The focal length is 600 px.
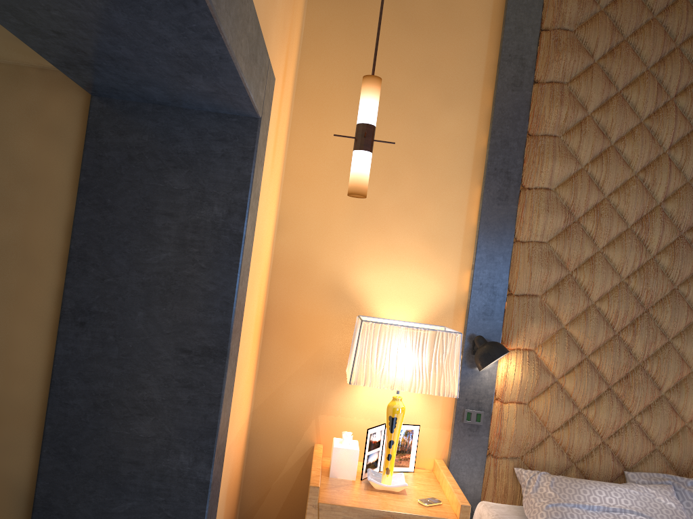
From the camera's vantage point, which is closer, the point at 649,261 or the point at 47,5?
the point at 47,5

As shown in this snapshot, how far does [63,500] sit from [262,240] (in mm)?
1341

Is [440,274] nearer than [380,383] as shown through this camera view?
No

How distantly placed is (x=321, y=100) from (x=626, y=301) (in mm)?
1986

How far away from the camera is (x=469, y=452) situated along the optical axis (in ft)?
10.7

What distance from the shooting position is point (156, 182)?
2.05 m

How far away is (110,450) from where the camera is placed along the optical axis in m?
2.03

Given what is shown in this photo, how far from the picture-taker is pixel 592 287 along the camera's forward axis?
3239mm

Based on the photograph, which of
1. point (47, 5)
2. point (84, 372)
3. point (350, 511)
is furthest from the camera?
point (350, 511)

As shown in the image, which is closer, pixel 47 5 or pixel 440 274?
pixel 47 5

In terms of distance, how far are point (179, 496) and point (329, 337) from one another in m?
1.41

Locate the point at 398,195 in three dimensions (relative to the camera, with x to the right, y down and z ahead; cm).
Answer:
(29, -42, 332)

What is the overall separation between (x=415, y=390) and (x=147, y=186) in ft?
4.77

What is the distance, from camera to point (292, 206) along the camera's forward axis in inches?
130

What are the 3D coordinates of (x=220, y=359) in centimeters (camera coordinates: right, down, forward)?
(-43, 30, 205)

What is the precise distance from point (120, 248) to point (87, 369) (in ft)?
1.40

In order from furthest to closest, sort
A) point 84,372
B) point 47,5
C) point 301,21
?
1. point 301,21
2. point 84,372
3. point 47,5

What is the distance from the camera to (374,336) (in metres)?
2.72

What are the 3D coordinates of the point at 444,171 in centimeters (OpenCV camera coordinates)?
(54, -56, 333)

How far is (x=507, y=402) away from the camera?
324 centimetres

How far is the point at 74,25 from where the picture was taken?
1432 mm

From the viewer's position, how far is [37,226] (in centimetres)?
208

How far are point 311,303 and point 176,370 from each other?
1327 mm
